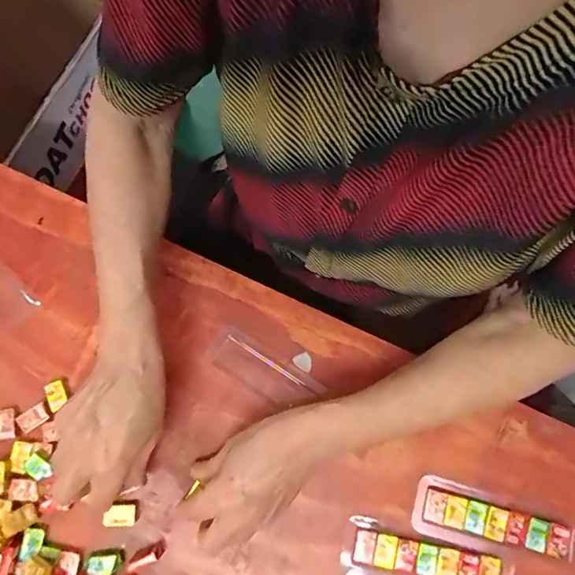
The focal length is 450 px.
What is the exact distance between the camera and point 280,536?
14.94 inches

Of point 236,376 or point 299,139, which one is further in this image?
point 236,376

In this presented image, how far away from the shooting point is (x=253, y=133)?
30.5 centimetres

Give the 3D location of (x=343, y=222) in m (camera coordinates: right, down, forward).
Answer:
(0.041, -0.048, 0.333)

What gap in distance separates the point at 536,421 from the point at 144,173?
15.45 inches

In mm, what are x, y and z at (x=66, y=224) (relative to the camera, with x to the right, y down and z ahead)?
(-213, -61, 431)

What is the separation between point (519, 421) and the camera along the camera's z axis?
0.396m

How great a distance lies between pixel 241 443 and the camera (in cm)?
34.5

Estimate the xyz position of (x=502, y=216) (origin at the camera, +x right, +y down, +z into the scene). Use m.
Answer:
(0.124, -0.041, 0.258)

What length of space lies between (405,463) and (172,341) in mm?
232

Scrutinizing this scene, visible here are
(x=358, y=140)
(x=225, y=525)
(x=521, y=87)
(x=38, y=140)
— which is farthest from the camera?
(x=38, y=140)

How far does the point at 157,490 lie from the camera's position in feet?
1.274

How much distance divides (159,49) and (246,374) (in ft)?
0.867

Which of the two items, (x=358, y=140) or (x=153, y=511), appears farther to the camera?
(x=153, y=511)

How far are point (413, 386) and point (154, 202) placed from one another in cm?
24.7

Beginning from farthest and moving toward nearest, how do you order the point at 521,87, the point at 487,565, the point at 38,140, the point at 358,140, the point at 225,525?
the point at 38,140 → the point at 487,565 → the point at 225,525 → the point at 358,140 → the point at 521,87

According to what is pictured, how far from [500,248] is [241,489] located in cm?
24.4

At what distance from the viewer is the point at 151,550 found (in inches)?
14.60

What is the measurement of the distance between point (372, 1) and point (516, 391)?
266 millimetres

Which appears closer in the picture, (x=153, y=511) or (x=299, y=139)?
(x=299, y=139)

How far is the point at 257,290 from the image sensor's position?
0.419m

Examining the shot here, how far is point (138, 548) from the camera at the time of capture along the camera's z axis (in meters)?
0.379

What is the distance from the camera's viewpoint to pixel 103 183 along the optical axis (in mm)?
336
